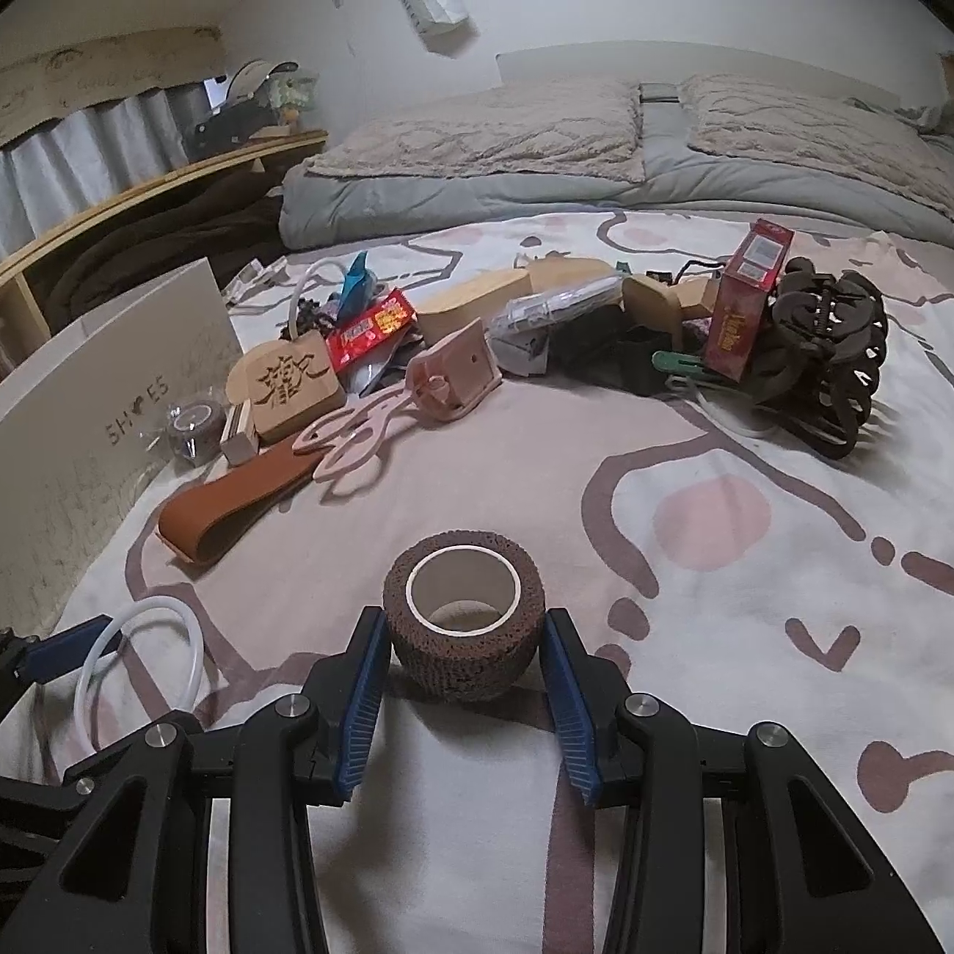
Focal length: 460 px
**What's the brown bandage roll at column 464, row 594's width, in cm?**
3.8 centimetres.

